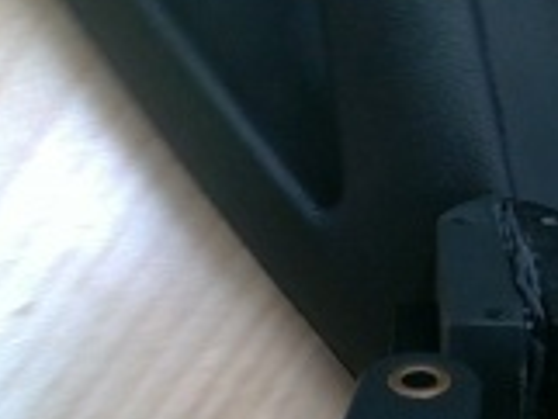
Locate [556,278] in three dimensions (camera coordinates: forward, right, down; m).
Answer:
(0.079, 0.030, 0.008)

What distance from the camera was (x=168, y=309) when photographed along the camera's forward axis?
0.452ft

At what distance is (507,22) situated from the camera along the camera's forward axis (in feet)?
0.525

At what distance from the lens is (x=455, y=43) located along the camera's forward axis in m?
0.095

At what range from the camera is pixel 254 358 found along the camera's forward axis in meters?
0.138

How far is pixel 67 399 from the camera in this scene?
5.14 inches

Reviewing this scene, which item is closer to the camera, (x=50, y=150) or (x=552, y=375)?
(x=552, y=375)

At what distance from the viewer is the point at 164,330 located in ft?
0.448

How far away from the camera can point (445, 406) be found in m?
0.067

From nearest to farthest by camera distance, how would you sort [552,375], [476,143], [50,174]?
[552,375] < [476,143] < [50,174]

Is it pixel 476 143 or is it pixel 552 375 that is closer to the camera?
pixel 552 375

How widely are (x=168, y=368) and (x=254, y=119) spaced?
0.046 metres

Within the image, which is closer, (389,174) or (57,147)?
(389,174)

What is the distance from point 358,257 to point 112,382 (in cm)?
5.0

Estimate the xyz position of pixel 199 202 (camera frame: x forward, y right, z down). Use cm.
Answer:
(14.5, -1.4, -0.1)

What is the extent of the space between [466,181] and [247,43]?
0.156ft

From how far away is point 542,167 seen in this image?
15.1 cm

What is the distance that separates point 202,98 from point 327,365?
53 mm

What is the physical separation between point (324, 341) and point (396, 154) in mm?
50

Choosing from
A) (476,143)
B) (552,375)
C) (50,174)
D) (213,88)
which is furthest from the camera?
(50,174)

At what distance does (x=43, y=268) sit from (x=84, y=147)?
0.023 meters

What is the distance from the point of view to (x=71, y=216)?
0.140m

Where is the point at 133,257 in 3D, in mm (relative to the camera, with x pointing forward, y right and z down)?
(140, -25, 9)
